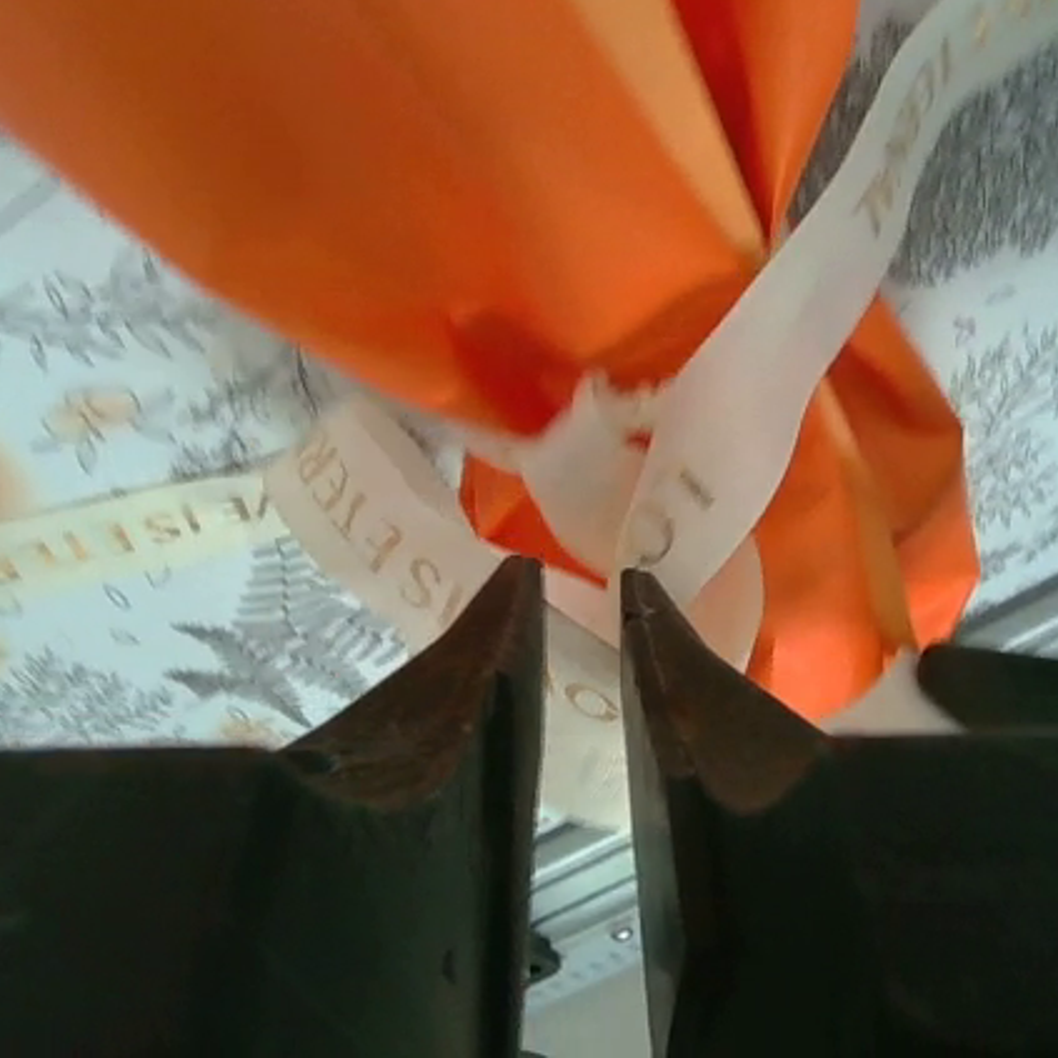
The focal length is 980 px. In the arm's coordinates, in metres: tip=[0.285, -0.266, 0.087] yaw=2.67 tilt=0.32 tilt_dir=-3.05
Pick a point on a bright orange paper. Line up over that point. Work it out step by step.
Bright orange paper: pixel (338, 81)
Spot straight below the gripper: (545, 493)
Offset right in the picture ~ -0.022 m
Offset up in the picture ~ 0.070 m
Picture right, in the arm's axes = (cos(yaw), sin(yaw)) = (cos(2.67), sin(2.67)) = (-0.891, 0.454)
Picture up, in the arm's axes = (-sin(yaw), cos(yaw)) = (-0.454, -0.891)
Move = offset right * picture right + offset up * picture up = -0.022 * (-0.891, 0.454) + 0.070 * (-0.454, -0.891) = (-0.012, -0.072) m
Goal = tip + move = (0.285, -0.266) + (-0.012, -0.072) = (0.273, -0.338) m
Length of the move = sqrt((-0.012)**2 + (-0.072)**2) = 0.073 m
Lined up before moving (within 0.02 m)? 0.073 >= 0.02, so no
